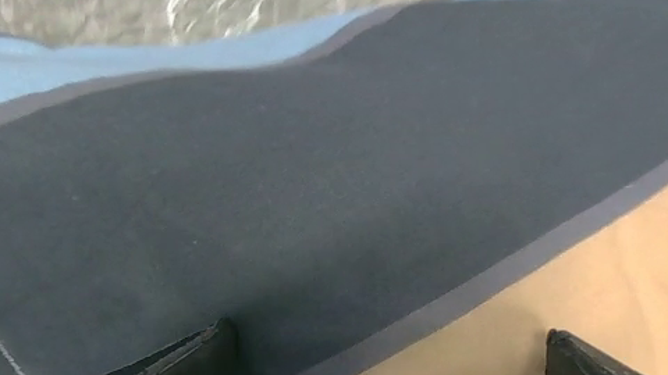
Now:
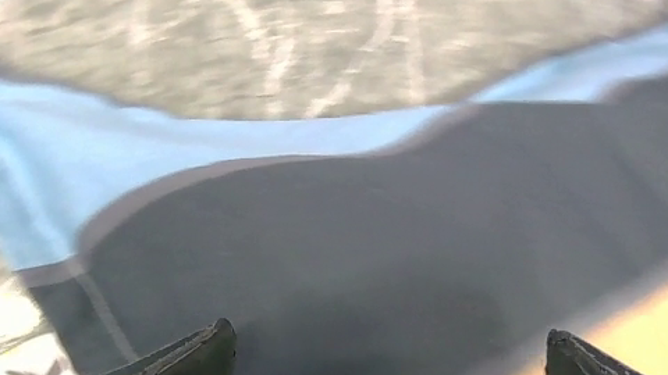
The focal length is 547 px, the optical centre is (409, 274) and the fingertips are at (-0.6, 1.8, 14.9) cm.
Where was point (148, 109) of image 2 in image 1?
[12, 39]
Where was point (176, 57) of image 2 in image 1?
out of view
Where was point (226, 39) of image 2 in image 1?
out of view
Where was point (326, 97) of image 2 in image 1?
[235, 27]
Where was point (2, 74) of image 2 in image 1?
out of view
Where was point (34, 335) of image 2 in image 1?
out of view
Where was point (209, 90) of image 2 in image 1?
[91, 25]
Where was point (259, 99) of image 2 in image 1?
[153, 32]
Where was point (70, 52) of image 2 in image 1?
out of view
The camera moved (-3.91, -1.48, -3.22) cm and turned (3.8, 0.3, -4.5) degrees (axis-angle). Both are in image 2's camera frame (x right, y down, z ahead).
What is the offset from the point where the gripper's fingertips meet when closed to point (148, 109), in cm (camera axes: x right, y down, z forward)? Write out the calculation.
In image 1: (12, 39)
Lens distortion: small
Without the rotation = (12, 39) rotated by (-3.8, -0.3, 4.5) degrees = (36, 51)
Shift in x = 36 - 148 = -112 px
Pixels from centre = 36 - 409 = -373 px
Depth = (focal length * move right - pixels from centre * move ahead) / shift = (547 * (-3.91) - (-373) * (-3.22)) / (-112) = (-2138.77 - 1201.06) / (-112) = -3339.83 / (-112) = 29.8 cm
Right of the camera: about -14.4 cm
Down from the camera: about -9.1 cm
From the fingertips = (right, down, depth) - fingertips = (-14.4, -9.1, 29.8) - (-0.6, 1.8, 14.9) = (-13.8, -10.9, 14.9) cm
Would closing now pinch that exact spot? no
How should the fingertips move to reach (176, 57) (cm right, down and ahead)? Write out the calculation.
In image 1: out of view, so can't triangulate
Depth by eye: about 31.6 cm
Right of the camera: about -13.7 cm
Down from the camera: about -12.7 cm
From the fingertips = (right, down, depth) - fingertips = (-13.7, -12.7, 31.6) - (-0.6, 1.8, 14.9) = (-13.1, -14.5, 16.7) cm
Would closing now pinch that exact spot? no
